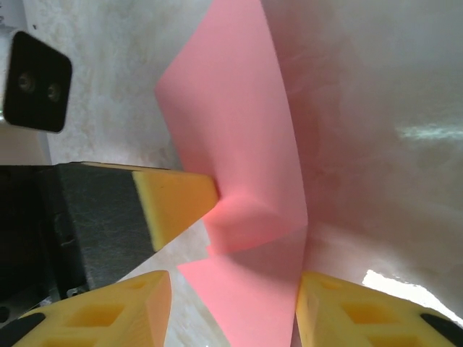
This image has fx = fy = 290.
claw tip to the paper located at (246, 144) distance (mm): 68
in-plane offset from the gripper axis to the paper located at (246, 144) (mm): 7 right, 26 up
